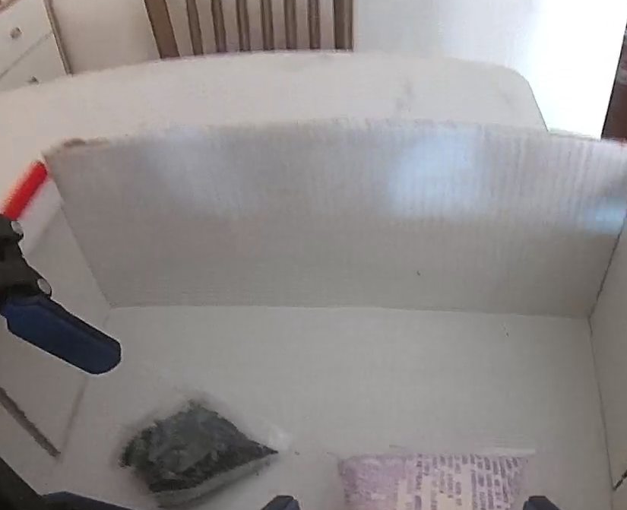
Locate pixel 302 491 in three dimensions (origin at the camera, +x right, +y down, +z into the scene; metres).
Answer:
(-0.007, 0.100, 0.228)

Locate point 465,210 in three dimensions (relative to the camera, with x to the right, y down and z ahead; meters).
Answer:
(0.067, -0.021, 0.248)

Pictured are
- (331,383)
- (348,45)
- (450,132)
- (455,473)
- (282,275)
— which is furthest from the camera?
(348,45)

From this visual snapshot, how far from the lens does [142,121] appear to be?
0.50 m

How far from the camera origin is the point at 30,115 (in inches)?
22.39

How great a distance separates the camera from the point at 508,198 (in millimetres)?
238

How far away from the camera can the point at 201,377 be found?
27.9cm

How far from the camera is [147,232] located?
0.933ft

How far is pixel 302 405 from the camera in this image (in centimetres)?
26.1

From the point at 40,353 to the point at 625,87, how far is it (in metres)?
2.38

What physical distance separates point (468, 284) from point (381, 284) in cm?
4.4

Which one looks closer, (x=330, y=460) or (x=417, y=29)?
(x=330, y=460)

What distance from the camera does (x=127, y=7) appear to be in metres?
1.21

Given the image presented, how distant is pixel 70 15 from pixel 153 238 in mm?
1238

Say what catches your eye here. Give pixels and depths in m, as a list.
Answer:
- black bag (189,456): 0.225 m
- box (349,221): 0.264 m
- low cabinet (1,39): 1.051 m
- white table (274,91): 0.499 m

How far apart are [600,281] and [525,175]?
74 millimetres

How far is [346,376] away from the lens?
26.9cm

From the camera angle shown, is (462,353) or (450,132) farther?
(462,353)
